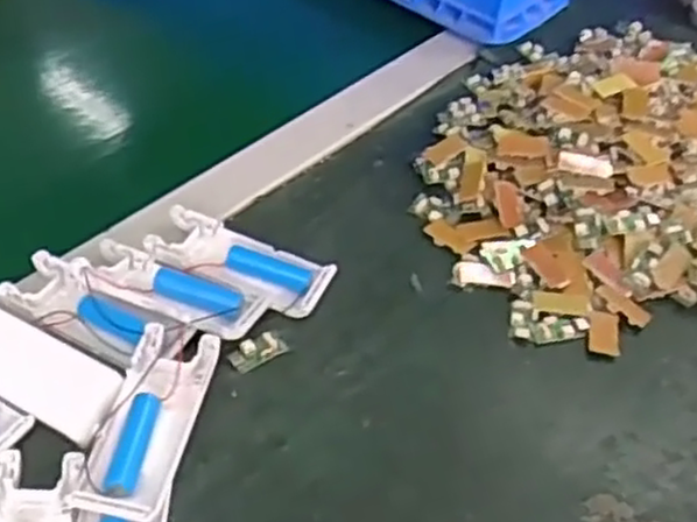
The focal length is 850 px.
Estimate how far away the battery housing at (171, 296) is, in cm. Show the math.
Opposite edges: (100, 251), (261, 315)
Actual span ~ 9.5 cm
Span in pixels = sqrt((261 - 100)**2 + (315 - 251)**2) = 173 px
Depth = focal length * actual span / span in pixels = 850 * 9.5 / 173 = 46.7 cm
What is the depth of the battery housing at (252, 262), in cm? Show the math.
Opposite edges: (148, 236), (319, 301)
Actual span ~ 10.5 cm
Span in pixels = sqrt((319 - 148)**2 + (301 - 236)**2) = 183 px
Depth = focal length * actual span / span in pixels = 850 * 10.5 / 183 = 48.8 cm
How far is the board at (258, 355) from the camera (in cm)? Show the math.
Opposite edges: (230, 364), (281, 338)
Actual span ~ 3.1 cm
Span in pixels = sqrt((281 - 230)**2 + (364 - 338)**2) = 57 px
Depth = focal length * actual span / span in pixels = 850 * 3.1 / 57 = 46.2 cm
